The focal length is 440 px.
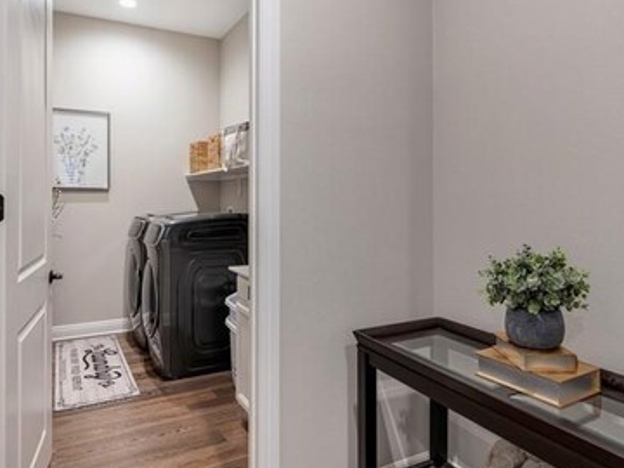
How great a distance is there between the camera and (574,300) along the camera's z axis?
1238mm

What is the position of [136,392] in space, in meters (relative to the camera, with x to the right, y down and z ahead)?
(-1.10, 0.97, 2.82)

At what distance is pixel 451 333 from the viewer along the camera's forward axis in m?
1.76

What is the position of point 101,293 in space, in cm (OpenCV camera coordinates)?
(-185, 50, 389)

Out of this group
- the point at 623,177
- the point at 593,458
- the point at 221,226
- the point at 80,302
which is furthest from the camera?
the point at 80,302

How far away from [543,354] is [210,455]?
162 cm

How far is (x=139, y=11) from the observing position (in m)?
3.54

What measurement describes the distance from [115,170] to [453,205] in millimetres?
3126

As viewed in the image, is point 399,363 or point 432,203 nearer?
point 399,363

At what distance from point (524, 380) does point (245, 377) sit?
1502mm

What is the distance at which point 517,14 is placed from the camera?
1544 millimetres

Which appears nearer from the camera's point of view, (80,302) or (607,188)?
(607,188)

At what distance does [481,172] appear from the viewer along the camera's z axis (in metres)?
1.72

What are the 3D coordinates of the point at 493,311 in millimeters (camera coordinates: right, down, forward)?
(681, 281, 1729)

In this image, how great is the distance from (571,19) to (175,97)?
3475 millimetres

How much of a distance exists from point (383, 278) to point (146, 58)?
3.29 meters

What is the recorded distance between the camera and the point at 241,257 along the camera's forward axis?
10.3ft

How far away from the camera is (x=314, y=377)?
171cm

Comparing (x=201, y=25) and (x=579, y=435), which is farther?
(x=201, y=25)

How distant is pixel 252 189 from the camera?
1562 millimetres

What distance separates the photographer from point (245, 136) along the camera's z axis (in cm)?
298

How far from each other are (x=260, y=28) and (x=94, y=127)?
2.84 meters

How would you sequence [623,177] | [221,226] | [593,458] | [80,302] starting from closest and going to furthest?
[593,458] < [623,177] < [221,226] < [80,302]
